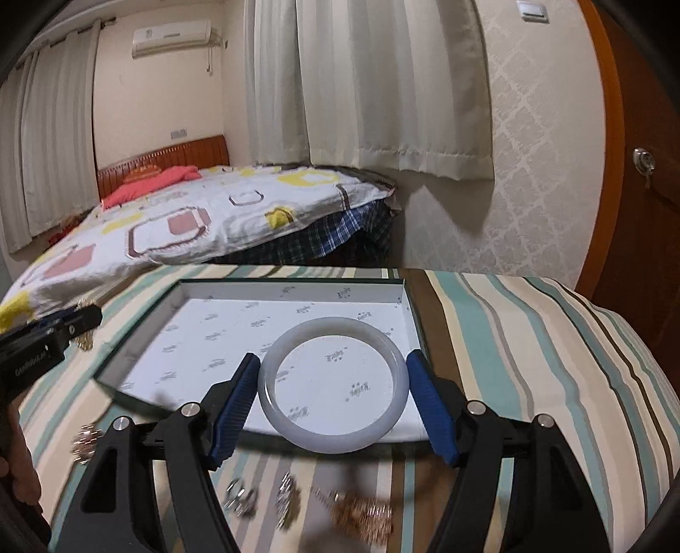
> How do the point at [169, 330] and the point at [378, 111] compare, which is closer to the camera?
The point at [169, 330]
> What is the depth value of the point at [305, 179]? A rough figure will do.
94 centimetres
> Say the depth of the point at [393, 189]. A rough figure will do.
88 centimetres
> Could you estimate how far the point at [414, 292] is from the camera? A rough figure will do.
36 centimetres
